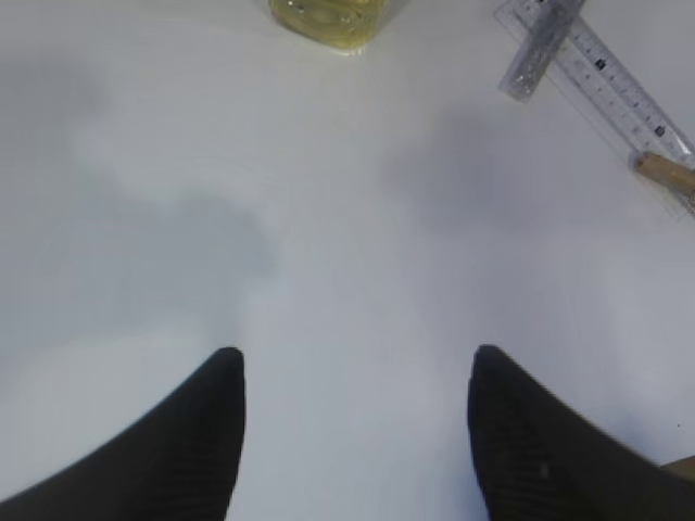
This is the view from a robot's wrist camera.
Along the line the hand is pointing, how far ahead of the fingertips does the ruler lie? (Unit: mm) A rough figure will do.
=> 227
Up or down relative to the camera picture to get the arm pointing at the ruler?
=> up
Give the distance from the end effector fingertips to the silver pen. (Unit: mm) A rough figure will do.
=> 264
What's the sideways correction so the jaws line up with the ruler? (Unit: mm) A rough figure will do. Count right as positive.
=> 152
